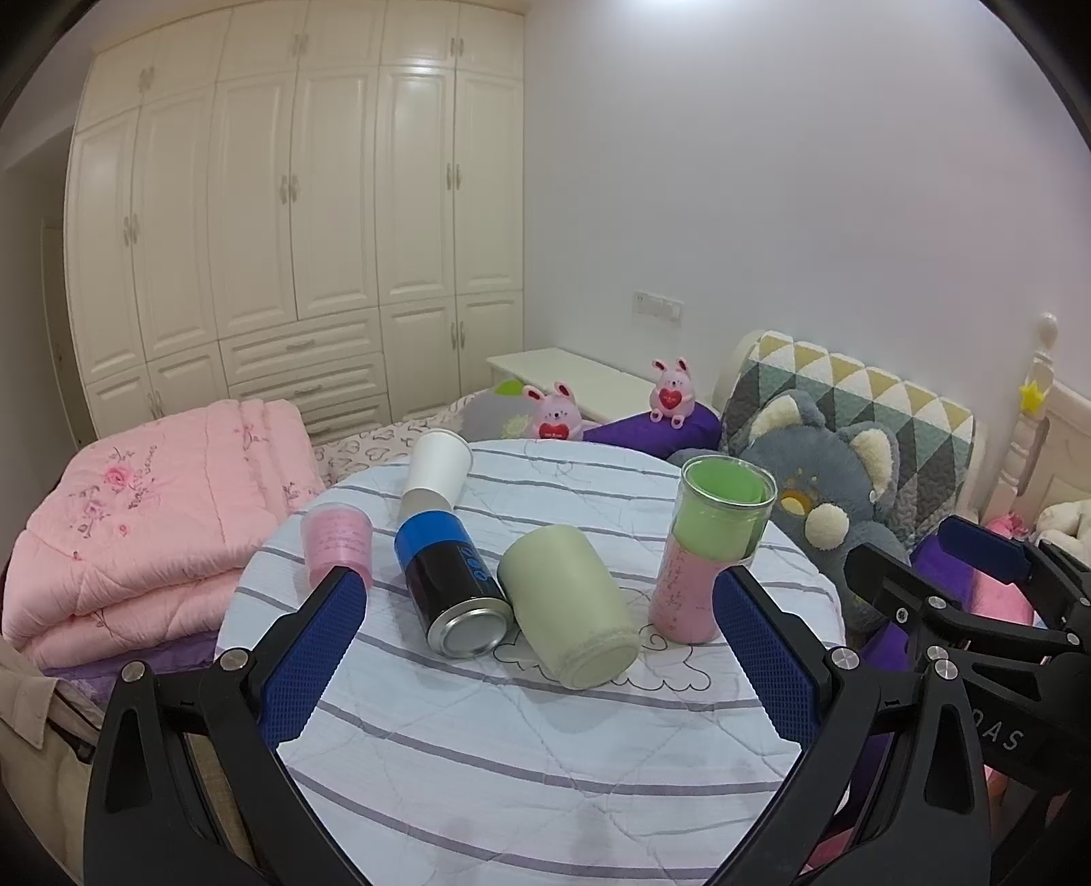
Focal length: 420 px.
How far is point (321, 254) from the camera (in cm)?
156.1
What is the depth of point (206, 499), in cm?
71.3
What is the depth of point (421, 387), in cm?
209.2
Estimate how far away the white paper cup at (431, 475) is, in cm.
44.8
